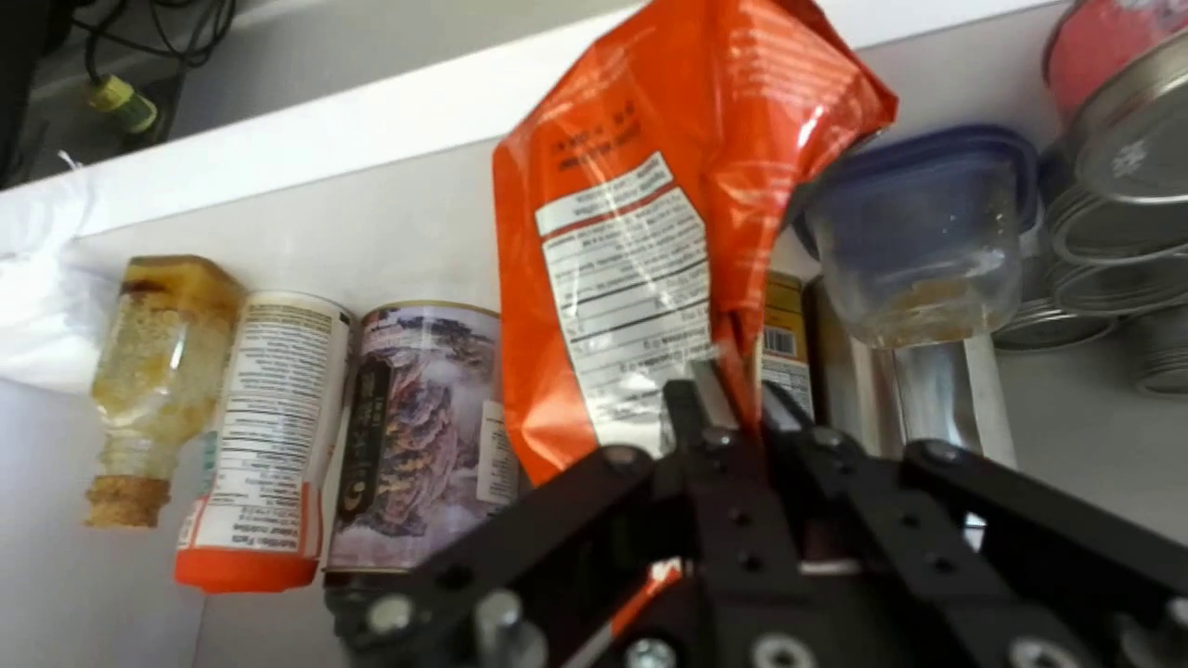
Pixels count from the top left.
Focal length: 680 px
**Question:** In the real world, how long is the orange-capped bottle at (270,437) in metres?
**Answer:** 0.142 metres

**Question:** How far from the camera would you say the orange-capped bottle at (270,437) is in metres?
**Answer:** 0.326 metres

